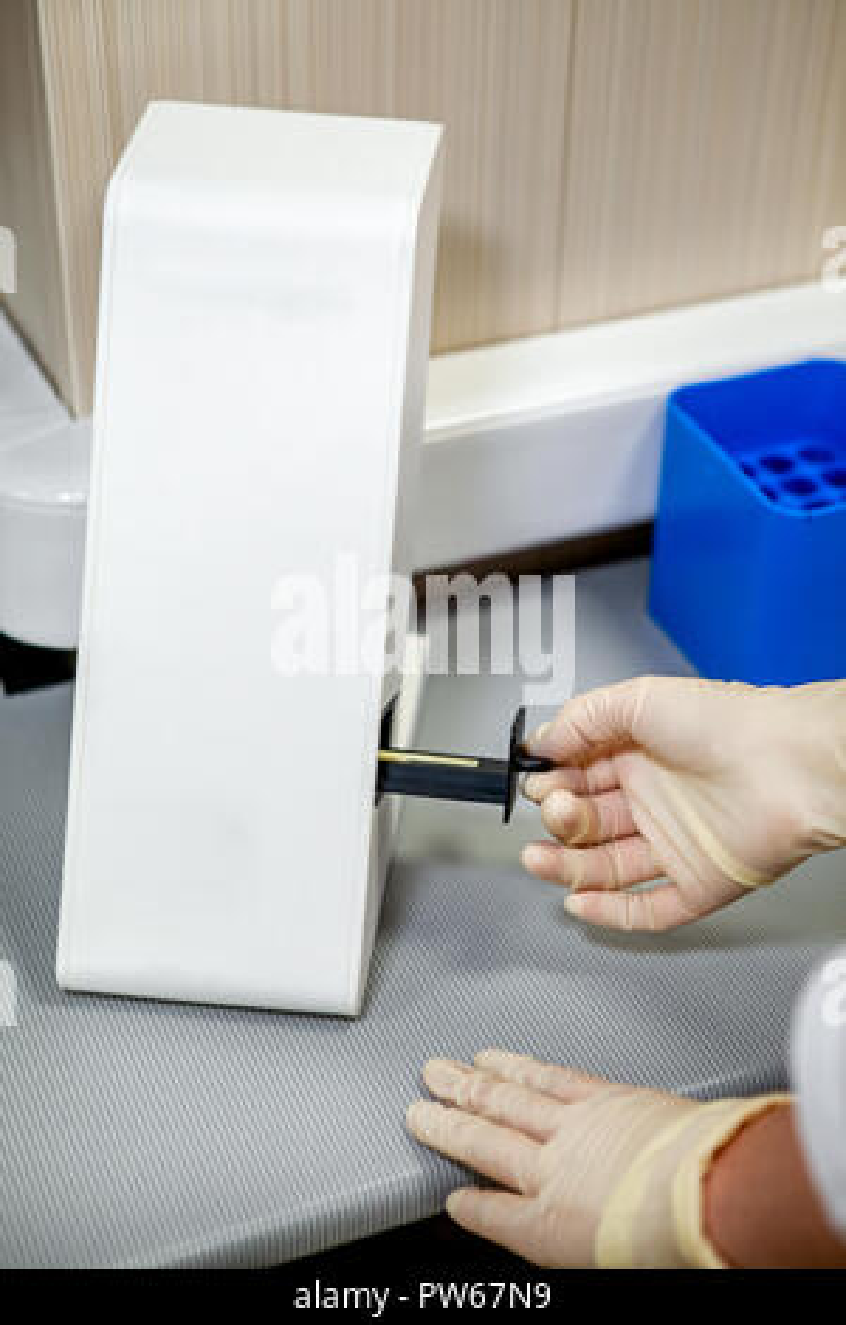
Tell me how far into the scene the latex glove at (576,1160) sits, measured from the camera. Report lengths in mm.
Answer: 1245 millimetres
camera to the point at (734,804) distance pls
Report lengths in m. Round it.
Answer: 1.35 metres
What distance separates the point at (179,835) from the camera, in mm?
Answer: 1320 millimetres
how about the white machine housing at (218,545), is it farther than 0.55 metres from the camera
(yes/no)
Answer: yes
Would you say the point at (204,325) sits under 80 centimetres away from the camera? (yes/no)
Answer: no
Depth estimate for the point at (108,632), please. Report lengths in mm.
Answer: 1307 millimetres
